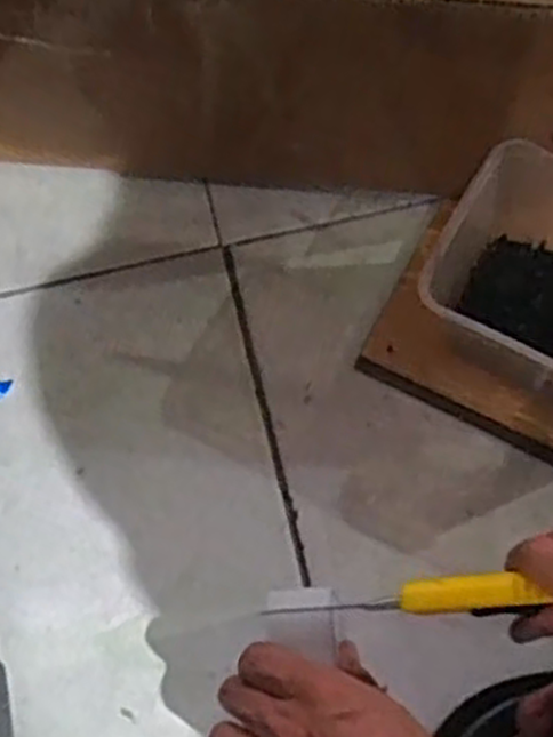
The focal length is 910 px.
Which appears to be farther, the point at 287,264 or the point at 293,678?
the point at 287,264

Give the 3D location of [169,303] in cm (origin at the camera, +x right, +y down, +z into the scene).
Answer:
(-6.6, -4.1, 57.3)

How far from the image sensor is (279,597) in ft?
1.460

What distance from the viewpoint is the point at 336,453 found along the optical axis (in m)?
0.537

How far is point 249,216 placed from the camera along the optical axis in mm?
589

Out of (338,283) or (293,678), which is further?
(338,283)

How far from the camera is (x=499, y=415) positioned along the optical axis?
1.745 feet

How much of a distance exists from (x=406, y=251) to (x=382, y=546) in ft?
0.610

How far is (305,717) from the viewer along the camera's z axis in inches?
15.42

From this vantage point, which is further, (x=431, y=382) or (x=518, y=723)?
(x=431, y=382)

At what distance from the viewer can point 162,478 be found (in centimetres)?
53.8

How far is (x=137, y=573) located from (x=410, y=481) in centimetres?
16.4

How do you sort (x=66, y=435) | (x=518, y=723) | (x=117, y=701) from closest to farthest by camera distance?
(x=518, y=723), (x=117, y=701), (x=66, y=435)

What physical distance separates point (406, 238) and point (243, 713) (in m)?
0.307

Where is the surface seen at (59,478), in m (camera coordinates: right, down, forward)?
(-0.125, 0.064, 0.539)

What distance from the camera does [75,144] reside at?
57.2cm

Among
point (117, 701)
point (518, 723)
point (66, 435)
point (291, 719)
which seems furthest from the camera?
point (66, 435)

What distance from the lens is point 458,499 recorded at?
52.2 cm

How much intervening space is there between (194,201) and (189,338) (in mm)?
94

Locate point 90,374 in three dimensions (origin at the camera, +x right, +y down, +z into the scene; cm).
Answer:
(-11.2, 0.3, 56.1)

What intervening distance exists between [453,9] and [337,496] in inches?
10.59

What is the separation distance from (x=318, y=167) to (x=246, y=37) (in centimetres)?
12.1

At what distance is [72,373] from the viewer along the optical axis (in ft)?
1.845
